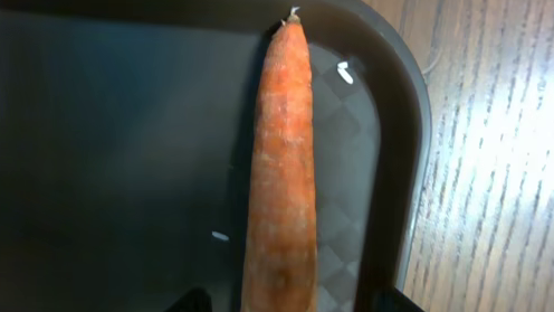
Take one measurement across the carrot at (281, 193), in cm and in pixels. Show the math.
True span ≈ 2.1 cm
Edges: (250, 192), (313, 196)
Span in the image = √((313 − 250)² + (196 − 192)²) = 63 px
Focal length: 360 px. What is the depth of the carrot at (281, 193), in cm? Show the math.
Depth = focal length × true span ÷ span in the image = 360 × 2.1 ÷ 63 = 12.0 cm
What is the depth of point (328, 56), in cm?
12.6
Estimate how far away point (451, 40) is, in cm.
12.5
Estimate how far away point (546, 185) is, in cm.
13.2
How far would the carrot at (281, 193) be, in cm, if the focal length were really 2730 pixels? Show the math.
Depth = focal length × true span ÷ span in the image = 2730 × 2.1 ÷ 63 = 91.0 cm
